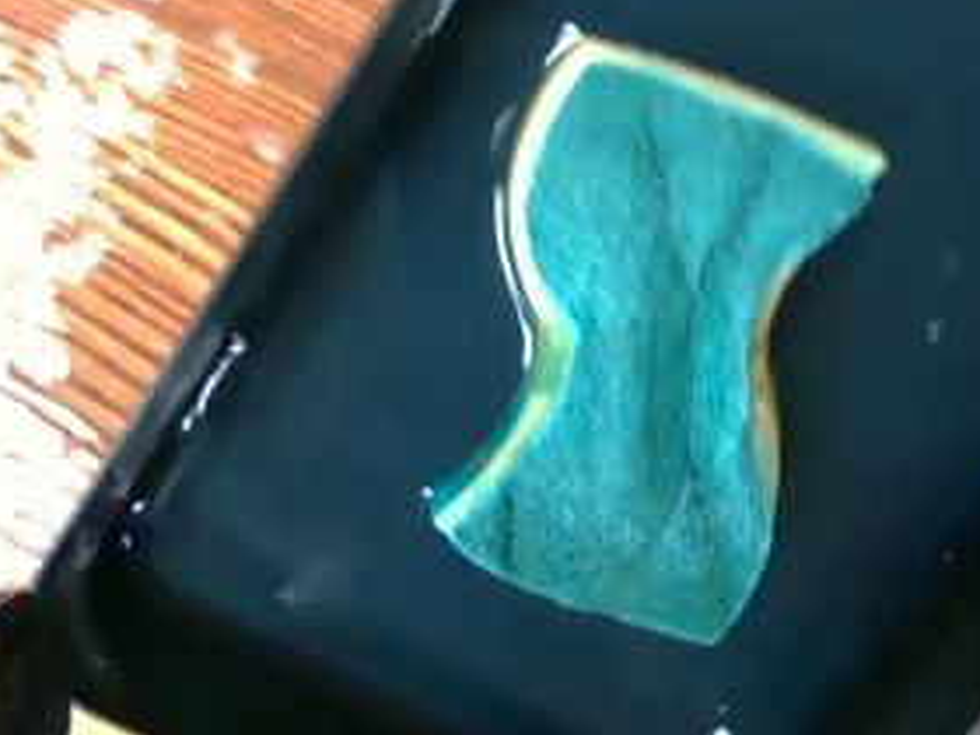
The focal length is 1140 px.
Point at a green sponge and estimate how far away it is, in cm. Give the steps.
Location: (680, 183)
Endpoints: (565, 602), (722, 79)
Span in pixels = √((722 - 565)² + (602 - 79)²) = 546 px
Physical span ≈ 11.3 cm
Distance = focal length × physical span / span in pixels = 1140 × 11.3 / 546 = 23.6 cm
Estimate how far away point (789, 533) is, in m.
0.270
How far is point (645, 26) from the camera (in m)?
0.240
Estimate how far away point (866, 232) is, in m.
0.254
